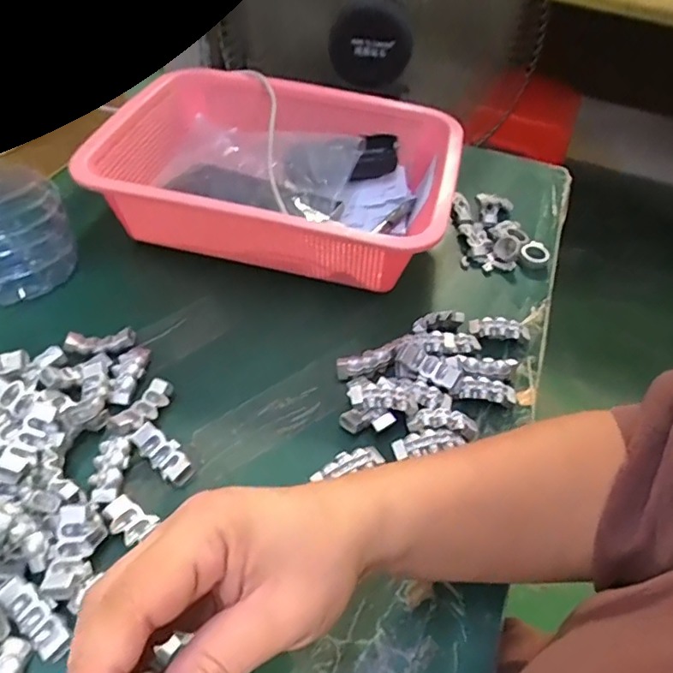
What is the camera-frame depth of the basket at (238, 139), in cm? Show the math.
Edges: (79, 146), (448, 225)
Physical size across the view ≈ 34.7 cm
Size in the image = √((448 − 79)² + (225 − 146)²) = 377 px
Focal length ≈ 550 px
Depth = focal length × physical size / size in the image = 550 × 34.7 / 377 = 50.6 cm
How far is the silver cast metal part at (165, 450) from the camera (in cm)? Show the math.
Edges: (138, 429), (189, 479)
Physical size across the view ≈ 4.5 cm
Size in the image = √((189 − 138)² + (479 − 429)²) = 71 px
Depth = focal length × physical size / size in the image = 550 × 4.5 / 71 = 34.9 cm
